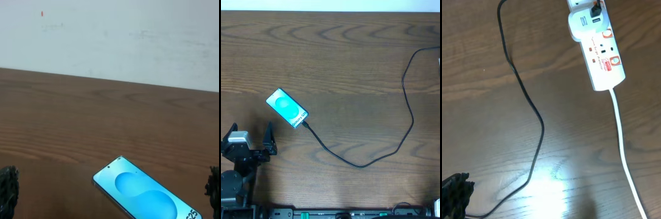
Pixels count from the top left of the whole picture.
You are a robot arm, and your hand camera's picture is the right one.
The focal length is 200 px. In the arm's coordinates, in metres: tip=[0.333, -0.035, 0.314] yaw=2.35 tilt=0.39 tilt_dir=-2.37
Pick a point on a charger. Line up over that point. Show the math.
Charger: at (529, 99)
Going straight down, the gripper lands at: (560, 120)
Gap right in the picture ≈ -0.065 m
Gap up in the picture ≈ 0.045 m
Picture right, in the arm's axes = (cos(yaw), sin(yaw)) = (cos(2.35), sin(2.35)) = (-0.703, 0.711)
Picture up, in the arm's axes = (-sin(yaw), cos(yaw)) = (-0.711, -0.703)
Move = gap right × picture right + gap up × picture up = -0.065 × (-0.703, 0.711) + 0.045 × (-0.711, -0.703) = (0.014, -0.078) m
Goal = tip + move = (0.333, -0.035) + (0.014, -0.078) = (0.347, -0.113) m
Length of the move = √(0.014² + (-0.078)²) = 0.079 m
Lined up before the move (within 0.02 m)? 0.079 ≥ 0.02, so no
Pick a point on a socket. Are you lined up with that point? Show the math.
Socket: at (598, 53)
Going straight down, the gripper lands at: (560, 120)
Gap right in the picture ≈ 0.071 m
Gap up in the picture ≈ 0.133 m
Picture right, in the arm's axes = (cos(yaw), sin(yaw)) = (cos(2.35), sin(2.35)) = (-0.703, 0.711)
Picture up, in the arm's axes = (-sin(yaw), cos(yaw)) = (-0.711, -0.703)
Move = gap right × picture right + gap up × picture up = 0.071 × (-0.703, 0.711) + 0.133 × (-0.711, -0.703) = (-0.144, -0.043) m
Goal = tip + move = (0.333, -0.035) + (-0.144, -0.043) = (0.189, -0.078) m
Length of the move = √((-0.144)² + (-0.043)²) = 0.150 m
Lined up (within 0.02 m)? 0.150 ≥ 0.02, so no
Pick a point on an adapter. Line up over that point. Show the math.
Adapter: at (588, 12)
Going straight down, the gripper lands at: (560, 120)
Gap right in the picture ≈ 0.045 m
Gap up in the picture ≈ 0.193 m
Picture right, in the arm's axes = (cos(yaw), sin(yaw)) = (cos(2.35), sin(2.35)) = (-0.703, 0.711)
Picture up, in the arm's axes = (-sin(yaw), cos(yaw)) = (-0.711, -0.703)
Move = gap right × picture right + gap up × picture up = 0.045 × (-0.703, 0.711) + 0.193 × (-0.711, -0.703) = (-0.169, -0.104) m
Goal = tip + move = (0.333, -0.035) + (-0.169, -0.104) = (0.164, -0.139) m
Length of the move = √((-0.169)² + (-0.104)²) = 0.198 m
Lined up before the move (within 0.02 m)? 0.198 ≥ 0.02, so no
